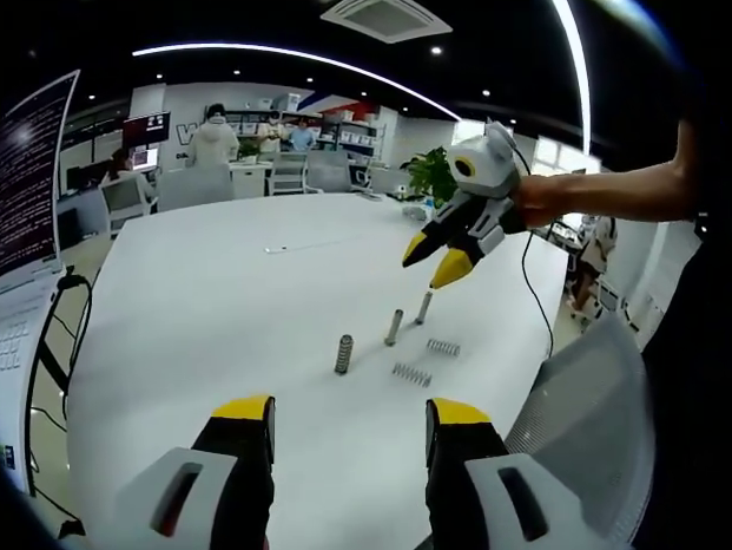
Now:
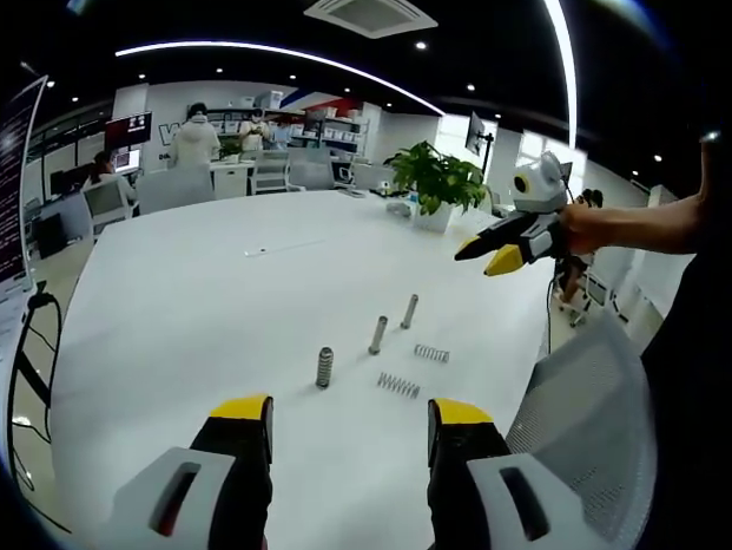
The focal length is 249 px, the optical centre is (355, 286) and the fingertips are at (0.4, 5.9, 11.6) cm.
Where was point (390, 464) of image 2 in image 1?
[402, 458]
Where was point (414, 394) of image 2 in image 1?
[426, 383]
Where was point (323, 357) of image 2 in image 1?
[344, 343]
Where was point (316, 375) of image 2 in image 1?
[335, 362]
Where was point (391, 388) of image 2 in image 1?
[405, 377]
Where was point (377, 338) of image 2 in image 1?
[393, 330]
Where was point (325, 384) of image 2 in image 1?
[344, 370]
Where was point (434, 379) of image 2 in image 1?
[444, 371]
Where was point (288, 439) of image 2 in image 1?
[304, 425]
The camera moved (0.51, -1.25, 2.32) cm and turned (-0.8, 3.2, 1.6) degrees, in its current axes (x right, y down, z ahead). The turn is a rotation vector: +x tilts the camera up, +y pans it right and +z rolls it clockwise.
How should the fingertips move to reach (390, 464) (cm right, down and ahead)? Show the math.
Same point in image 1: (402, 458)
Lens distortion: too large to triangulate
Depth ≈ 19.9 cm
Right of the camera ≈ 3.5 cm
Down from the camera ≈ 17.6 cm
Offset = (right, down, depth) - fingertips = (3.5, 17.6, 19.9) - (0.4, 5.9, 11.6) = (3.1, 11.7, 8.3) cm
Between the fingers? no
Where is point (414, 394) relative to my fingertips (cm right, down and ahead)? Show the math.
Same point in image 1: (426, 383)
Lens distortion: too large to triangulate
Depth ≈ 28.1 cm
Right of the camera ≈ 7.2 cm
Down from the camera ≈ 13.3 cm
Offset = (right, down, depth) - fingertips = (7.2, 13.3, 28.1) - (0.4, 5.9, 11.6) = (6.8, 7.4, 16.5) cm
Between the fingers? no
